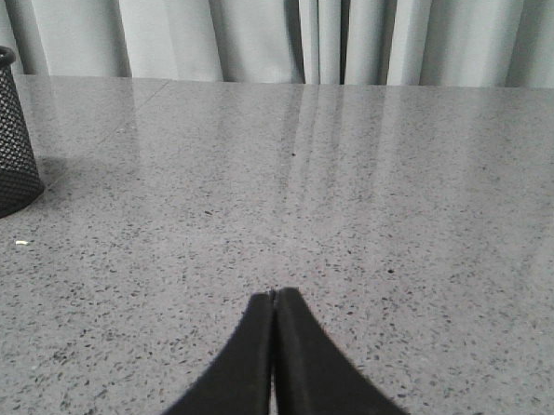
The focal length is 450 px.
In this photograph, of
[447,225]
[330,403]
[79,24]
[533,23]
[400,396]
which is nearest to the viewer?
[330,403]

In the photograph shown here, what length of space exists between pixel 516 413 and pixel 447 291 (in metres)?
0.071

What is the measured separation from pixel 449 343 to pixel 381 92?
1.405 ft

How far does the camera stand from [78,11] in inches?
24.15

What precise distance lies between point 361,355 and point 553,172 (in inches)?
10.49

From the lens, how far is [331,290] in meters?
0.239

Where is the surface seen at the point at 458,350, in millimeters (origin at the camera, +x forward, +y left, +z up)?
(205, -80, -63)

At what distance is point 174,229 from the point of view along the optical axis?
11.42 inches

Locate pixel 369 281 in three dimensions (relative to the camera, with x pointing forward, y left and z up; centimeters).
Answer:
(24.6, -5.0, -4.0)

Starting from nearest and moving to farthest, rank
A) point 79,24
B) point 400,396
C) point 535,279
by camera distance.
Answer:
point 400,396 < point 535,279 < point 79,24

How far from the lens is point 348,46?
60.9 cm

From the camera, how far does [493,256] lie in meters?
0.267

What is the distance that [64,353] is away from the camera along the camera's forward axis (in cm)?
20.1

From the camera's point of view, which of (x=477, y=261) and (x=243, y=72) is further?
(x=243, y=72)

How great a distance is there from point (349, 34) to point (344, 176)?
31.8 cm

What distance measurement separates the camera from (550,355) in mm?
202

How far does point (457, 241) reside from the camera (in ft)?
0.916

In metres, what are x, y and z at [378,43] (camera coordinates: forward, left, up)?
(0.604, -0.135, 0.218)

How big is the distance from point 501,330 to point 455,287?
0.106ft

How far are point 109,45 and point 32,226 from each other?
1.415 ft

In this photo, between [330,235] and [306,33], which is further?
[306,33]

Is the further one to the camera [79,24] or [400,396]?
[79,24]

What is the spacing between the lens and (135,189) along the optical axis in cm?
33.8
